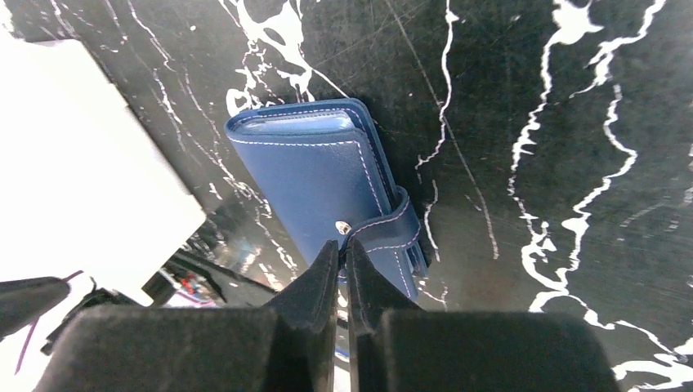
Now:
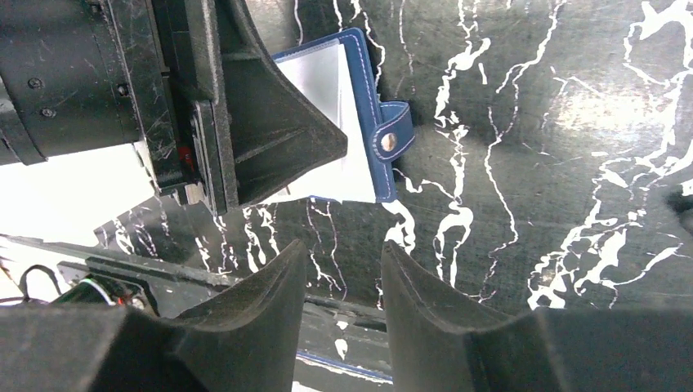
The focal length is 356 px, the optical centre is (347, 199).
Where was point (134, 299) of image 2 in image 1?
[198, 283]
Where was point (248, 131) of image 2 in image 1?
out of view
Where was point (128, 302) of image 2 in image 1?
[190, 283]
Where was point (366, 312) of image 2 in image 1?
hidden
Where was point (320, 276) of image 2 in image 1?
hidden
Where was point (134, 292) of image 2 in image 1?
[194, 275]
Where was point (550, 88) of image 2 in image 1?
out of view
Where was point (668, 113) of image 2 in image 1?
out of view
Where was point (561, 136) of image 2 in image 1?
out of view
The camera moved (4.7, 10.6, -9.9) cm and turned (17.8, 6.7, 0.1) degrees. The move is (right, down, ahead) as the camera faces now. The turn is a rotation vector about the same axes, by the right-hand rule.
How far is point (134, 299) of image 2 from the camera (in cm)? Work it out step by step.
Same point in image 1: (198, 283)
Lens distortion: small
With the camera's turn undone = (198, 283) rotated by (-17.8, -6.7, -0.1) degrees = (120, 425)
Parallax in y = 425 - 299 = 126 px
Pixels from centre = 425 - 199 = 226 px
Depth = (focal length * move down - pixels from centre * move ahead) / parallax = (356 * 10.6 - 226 * (-9.9)) / 126 = (3773.6 - (-2237.4)) / 126 = 6011 / 126 = 47.7 cm
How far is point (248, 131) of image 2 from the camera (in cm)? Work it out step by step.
Same point in image 1: out of view, so can't triangulate
Estimated depth ≈ 15.4 cm
